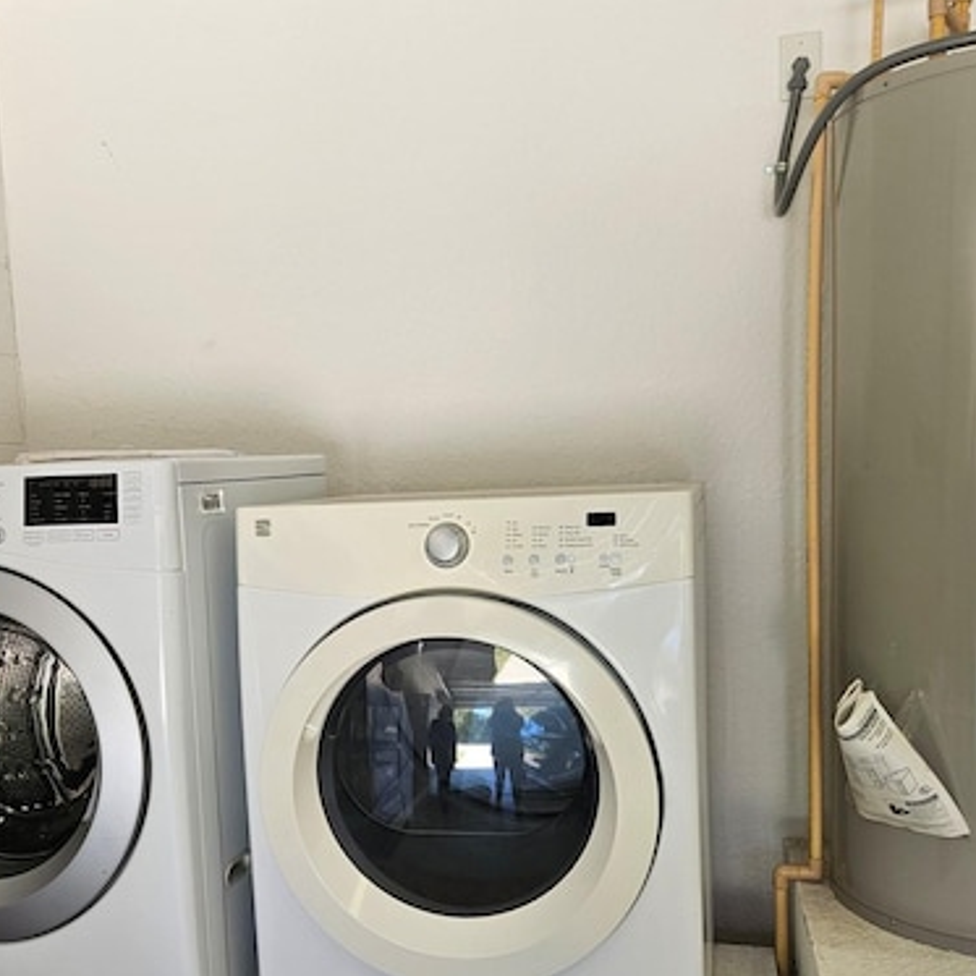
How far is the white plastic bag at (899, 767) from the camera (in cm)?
149.3
